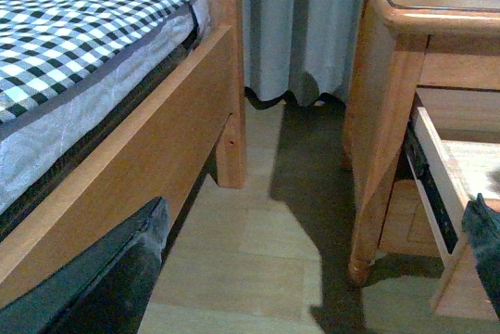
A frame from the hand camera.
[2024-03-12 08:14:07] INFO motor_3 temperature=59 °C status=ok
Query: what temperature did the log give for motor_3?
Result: 59 °C
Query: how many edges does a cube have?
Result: 12 edges
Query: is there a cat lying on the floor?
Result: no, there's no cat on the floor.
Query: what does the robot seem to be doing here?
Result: it seems to be opening or closing a drawer of a wooden bedside cabinet.
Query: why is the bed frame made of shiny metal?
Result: it's not metal, it looks like wood
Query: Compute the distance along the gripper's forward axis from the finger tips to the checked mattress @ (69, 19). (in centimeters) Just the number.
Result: 26.9
